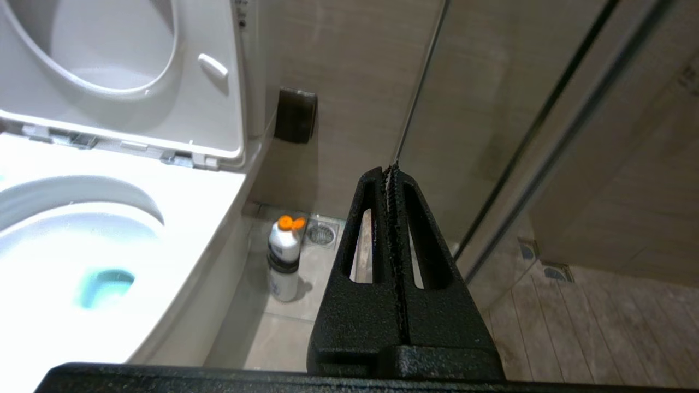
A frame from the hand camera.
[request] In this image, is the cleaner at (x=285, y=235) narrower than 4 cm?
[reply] No.
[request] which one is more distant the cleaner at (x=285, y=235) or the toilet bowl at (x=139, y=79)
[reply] cleaner
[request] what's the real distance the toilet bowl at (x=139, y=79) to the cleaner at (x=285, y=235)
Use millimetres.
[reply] 384
